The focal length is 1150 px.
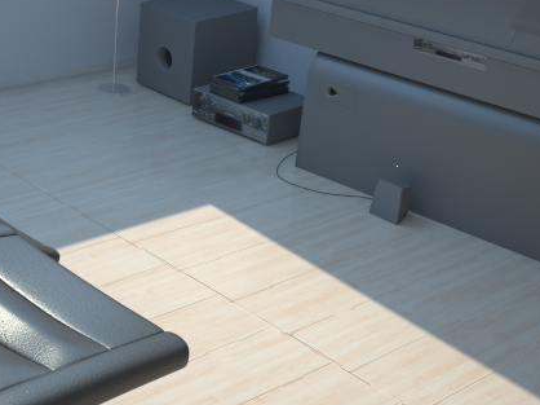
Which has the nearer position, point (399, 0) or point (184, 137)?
point (399, 0)

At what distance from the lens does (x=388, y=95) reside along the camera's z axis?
440 centimetres

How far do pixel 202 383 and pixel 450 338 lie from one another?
2.73 ft

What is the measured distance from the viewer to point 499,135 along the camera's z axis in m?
4.13

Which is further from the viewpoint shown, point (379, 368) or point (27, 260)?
point (379, 368)

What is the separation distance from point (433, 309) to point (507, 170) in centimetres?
70

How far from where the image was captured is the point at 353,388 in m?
3.24

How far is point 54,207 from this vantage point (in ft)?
13.6

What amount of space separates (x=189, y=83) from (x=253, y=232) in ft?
4.53

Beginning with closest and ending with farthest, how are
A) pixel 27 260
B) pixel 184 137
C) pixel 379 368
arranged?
1. pixel 27 260
2. pixel 379 368
3. pixel 184 137

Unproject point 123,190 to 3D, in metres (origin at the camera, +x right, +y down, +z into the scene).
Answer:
(-0.56, -0.04, 4.36)

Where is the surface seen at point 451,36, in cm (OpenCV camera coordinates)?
(66, -60, 419)

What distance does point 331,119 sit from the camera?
15.0 ft

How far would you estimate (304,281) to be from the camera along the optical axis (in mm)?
3814

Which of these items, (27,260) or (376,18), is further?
(376,18)

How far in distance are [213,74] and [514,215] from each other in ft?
5.85

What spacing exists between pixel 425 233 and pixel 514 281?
421 millimetres

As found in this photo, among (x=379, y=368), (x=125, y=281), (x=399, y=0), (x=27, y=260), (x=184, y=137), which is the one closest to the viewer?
(x=27, y=260)

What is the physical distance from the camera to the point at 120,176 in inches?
177

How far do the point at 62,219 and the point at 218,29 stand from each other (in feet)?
5.20

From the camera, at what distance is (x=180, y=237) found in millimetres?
4029

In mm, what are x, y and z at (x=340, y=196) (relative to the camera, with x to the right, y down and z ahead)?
(273, -26, 4515)

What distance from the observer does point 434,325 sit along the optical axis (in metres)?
3.63
